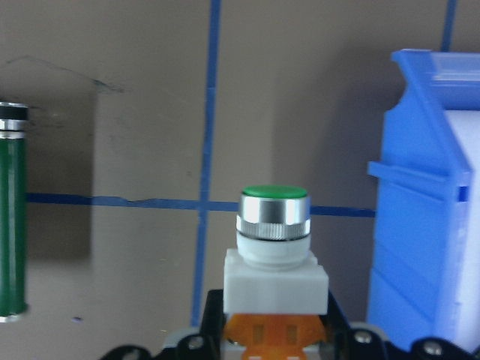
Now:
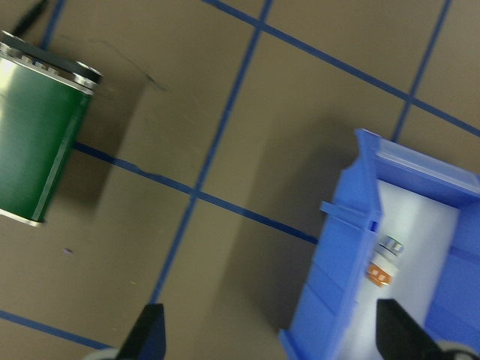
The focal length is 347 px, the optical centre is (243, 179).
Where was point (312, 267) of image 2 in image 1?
[379, 247]
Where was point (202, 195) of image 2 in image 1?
[213, 205]
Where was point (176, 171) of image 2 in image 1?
[171, 187]
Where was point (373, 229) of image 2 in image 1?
[462, 197]
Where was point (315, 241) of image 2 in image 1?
[372, 214]
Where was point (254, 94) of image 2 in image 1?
[235, 52]
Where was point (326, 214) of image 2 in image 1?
[379, 179]
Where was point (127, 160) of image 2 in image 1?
[106, 195]
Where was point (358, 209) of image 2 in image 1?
[428, 169]
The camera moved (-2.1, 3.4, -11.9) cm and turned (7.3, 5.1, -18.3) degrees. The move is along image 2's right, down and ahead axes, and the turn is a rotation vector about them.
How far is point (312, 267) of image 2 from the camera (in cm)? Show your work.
In image 1: (379, 247)
Lens distortion: small
Without the rotation = (379, 247) rotated by (-7.3, -5.1, 18.3) degrees = (314, 327)
Disparity in y = 327 - 267 = 60 px
Pixels from centre = 327 - 179 = 148 px
Depth = (focal length · move down - pixels from centre · move ahead) / disparity = (347 · 3.4 - 148 · (-11.9)) / 60 = (1179.8 - (-1761.2)) / 60 = 2941 / 60 = 49.0 cm
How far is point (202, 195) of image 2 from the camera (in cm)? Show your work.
In image 1: (213, 205)
Lens distortion: small
Without the rotation = (213, 205) rotated by (-7.3, -5.1, 18.3) degrees = (167, 234)
Disparity in y = 234 - 195 = 39 px
Pixels from centre = 234 - 179 = 55 px
Depth = (focal length · move down - pixels from centre · move ahead) / disparity = (347 · 3.4 - 55 · (-11.9)) / 39 = (1179.8 - (-654.5)) / 39 = 1834.3 / 39 = 47.0 cm
